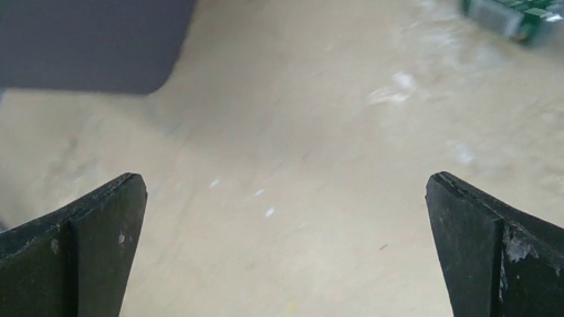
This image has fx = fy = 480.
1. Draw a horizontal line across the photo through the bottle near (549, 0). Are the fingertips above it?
No.
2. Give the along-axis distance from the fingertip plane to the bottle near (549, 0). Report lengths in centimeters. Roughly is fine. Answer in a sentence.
Along the tool axis, the bottle near (549, 0) sits beyond the tool tip by 16 cm.
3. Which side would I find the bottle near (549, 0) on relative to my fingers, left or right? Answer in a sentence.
With the gripper as reference, the bottle near (549, 0) sits to the right.
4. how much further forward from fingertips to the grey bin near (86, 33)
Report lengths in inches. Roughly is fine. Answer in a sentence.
In the gripper's forward direction, the gap from the tips to the grey bin near (86, 33) measures 10 in.
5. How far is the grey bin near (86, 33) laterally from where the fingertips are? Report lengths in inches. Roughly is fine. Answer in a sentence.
Measured sideways from the fingers, the position of the grey bin near (86, 33) is 7 in left.
